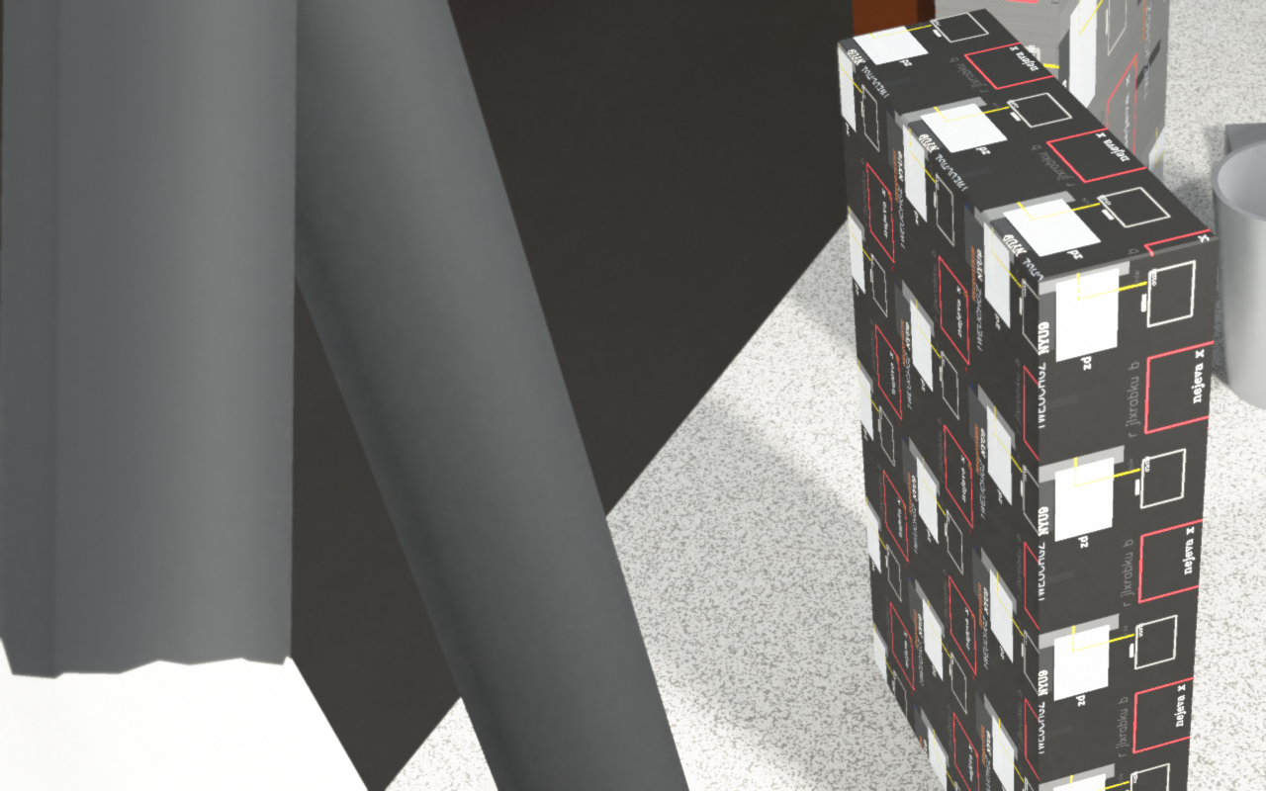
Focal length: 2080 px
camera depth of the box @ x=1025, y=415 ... 0.633 m.
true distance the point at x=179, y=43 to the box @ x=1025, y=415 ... 0.341 m.
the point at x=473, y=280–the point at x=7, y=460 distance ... 0.127 m.
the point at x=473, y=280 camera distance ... 0.468 m.
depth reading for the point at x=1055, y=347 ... 0.608 m.
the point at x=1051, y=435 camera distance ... 0.626 m.
